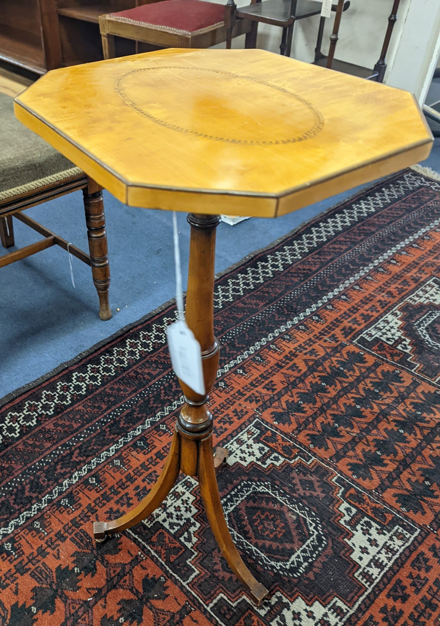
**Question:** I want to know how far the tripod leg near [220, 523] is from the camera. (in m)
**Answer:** About 1.201 m

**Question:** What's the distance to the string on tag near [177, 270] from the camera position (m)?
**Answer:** About 0.966 m

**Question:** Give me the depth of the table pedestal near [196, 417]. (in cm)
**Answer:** About 113.1 cm

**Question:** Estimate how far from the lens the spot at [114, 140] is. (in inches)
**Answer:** About 36.5 in

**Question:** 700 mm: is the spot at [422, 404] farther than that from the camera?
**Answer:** Yes

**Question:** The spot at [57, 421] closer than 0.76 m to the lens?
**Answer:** No

